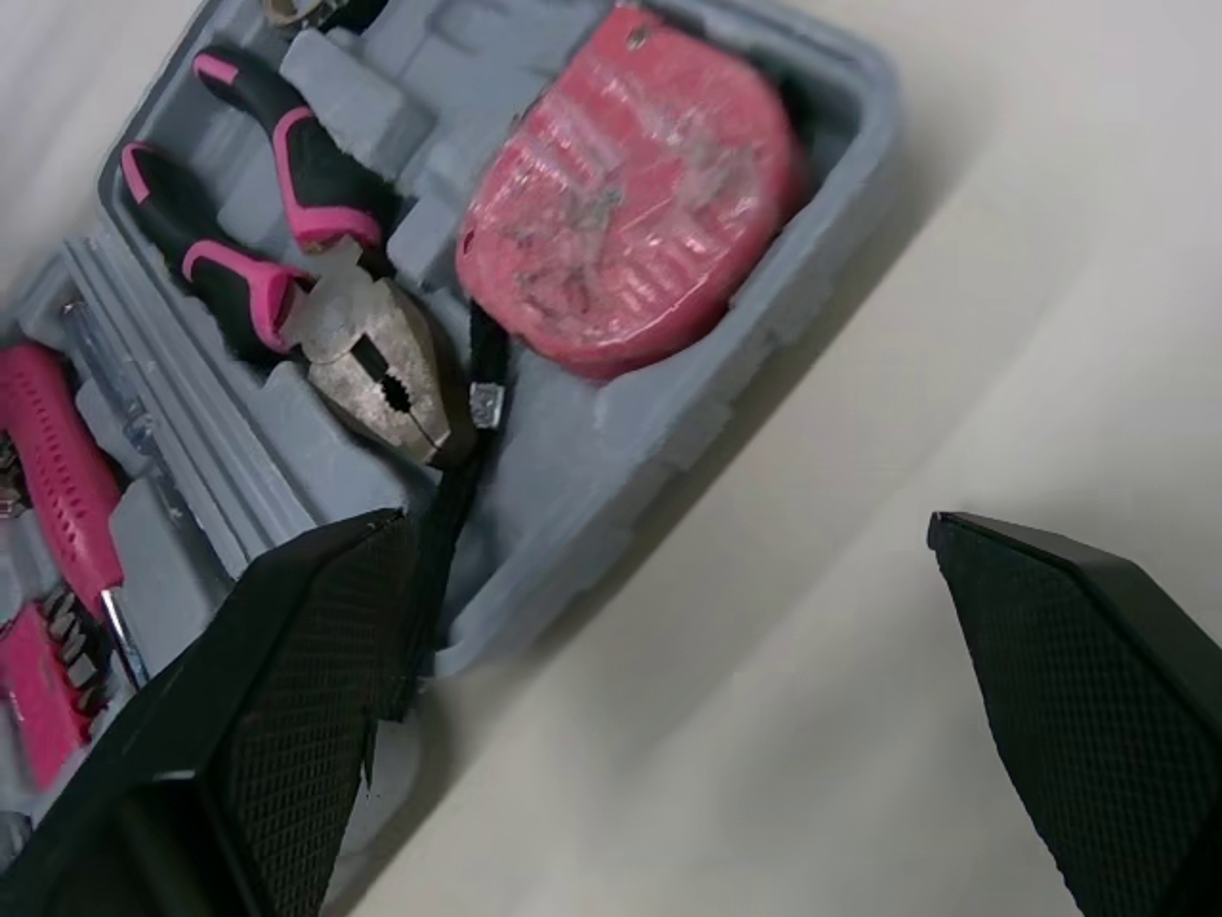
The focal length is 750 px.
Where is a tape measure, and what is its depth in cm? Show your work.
Pixel: (629, 180)
Opposite edges: (531, 347), (734, 55)
Size in the image = sqrt((734 - 531)^2 + (347 - 55)^2) = 356 px
Actual size: about 5.5 cm
Distance from the camera = focal length * actual size / size in the image = 750 * 5.5 / 356 = 11.6 cm
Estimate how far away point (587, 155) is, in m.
0.126
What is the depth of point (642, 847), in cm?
11.7
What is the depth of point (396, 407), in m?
0.141
